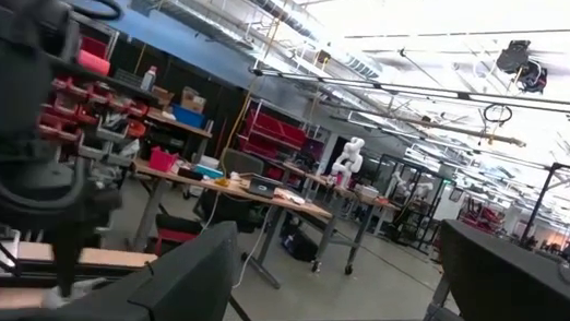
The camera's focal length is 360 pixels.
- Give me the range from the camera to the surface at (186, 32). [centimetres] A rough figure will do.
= 494
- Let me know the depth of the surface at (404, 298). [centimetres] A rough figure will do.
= 397
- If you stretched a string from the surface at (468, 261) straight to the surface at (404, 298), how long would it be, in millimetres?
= 4399
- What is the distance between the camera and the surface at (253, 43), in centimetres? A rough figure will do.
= 502
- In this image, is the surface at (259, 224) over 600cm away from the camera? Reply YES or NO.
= NO
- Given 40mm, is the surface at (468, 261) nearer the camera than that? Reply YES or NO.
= NO
